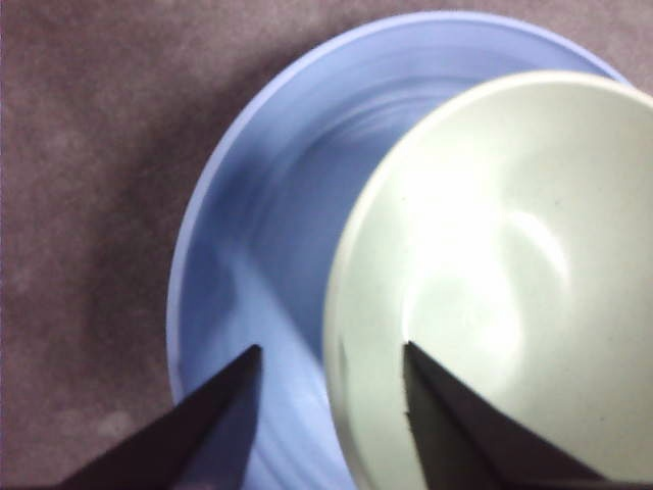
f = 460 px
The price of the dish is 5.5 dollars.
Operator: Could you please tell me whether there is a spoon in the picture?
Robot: No, there is no spoon in the picture.
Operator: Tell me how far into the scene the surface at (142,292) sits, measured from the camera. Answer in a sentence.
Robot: From the lens, the surface at (142,292) is about 0.149 m away.
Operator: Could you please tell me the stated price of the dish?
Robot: 5.5 dollars
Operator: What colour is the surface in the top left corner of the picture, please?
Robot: The surface there is a greyish brown.
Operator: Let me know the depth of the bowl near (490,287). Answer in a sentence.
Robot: The bowl near (490,287) is at a depth of 0.168 m.
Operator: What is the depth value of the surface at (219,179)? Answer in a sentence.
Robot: Seen from the camera, the surface at (219,179) lies at a depth of 0.135 m.
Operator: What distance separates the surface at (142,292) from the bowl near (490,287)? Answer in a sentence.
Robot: The vector from the surface at (142,292) to the bowl near (490,287) has a length of 0.120 m.
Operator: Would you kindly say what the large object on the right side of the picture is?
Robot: It is a bowl.
